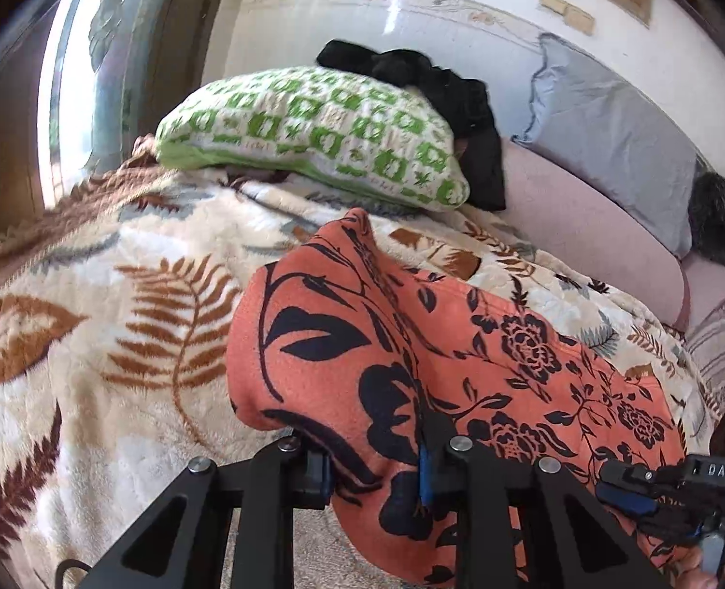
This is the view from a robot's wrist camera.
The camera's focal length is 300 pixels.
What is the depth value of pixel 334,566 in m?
approx. 0.097 meters

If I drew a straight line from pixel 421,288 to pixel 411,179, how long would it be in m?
approx. 0.198 meters

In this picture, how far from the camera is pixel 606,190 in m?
approx. 0.499 meters

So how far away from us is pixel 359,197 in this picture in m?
approx. 0.444 meters

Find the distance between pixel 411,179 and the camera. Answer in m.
approx. 0.386 meters

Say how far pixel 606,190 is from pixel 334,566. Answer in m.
approx. 0.820 meters

